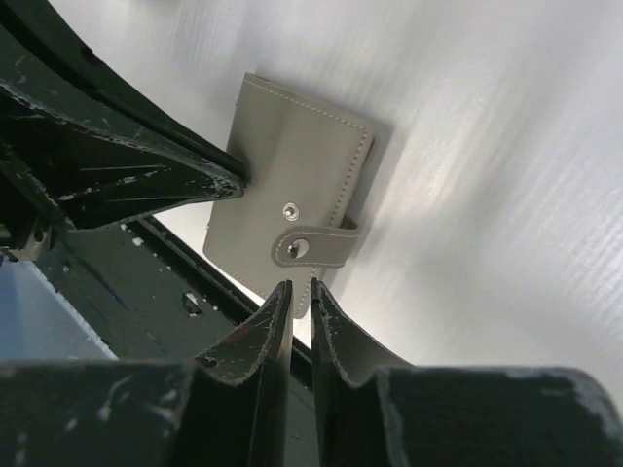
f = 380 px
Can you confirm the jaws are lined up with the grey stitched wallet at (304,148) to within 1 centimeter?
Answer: no
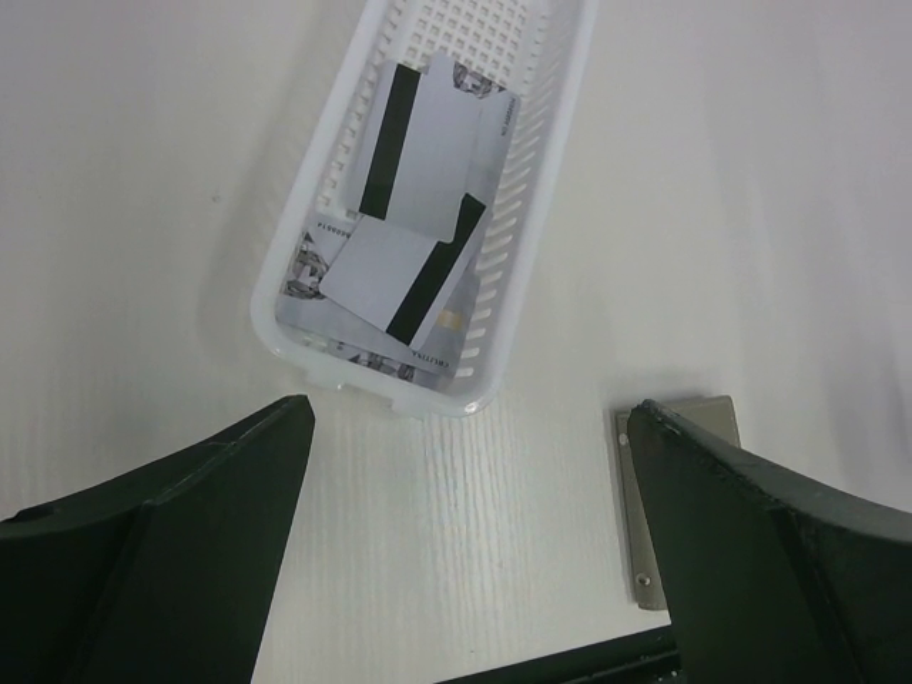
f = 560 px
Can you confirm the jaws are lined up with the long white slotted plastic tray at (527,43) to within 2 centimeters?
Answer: no
